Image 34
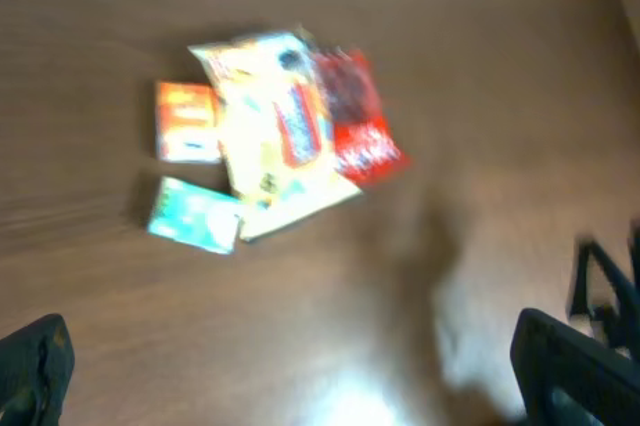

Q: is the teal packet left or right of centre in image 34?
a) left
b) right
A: a
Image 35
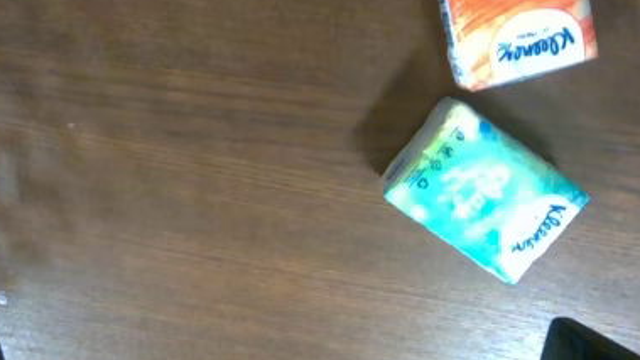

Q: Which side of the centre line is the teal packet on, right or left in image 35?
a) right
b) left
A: a
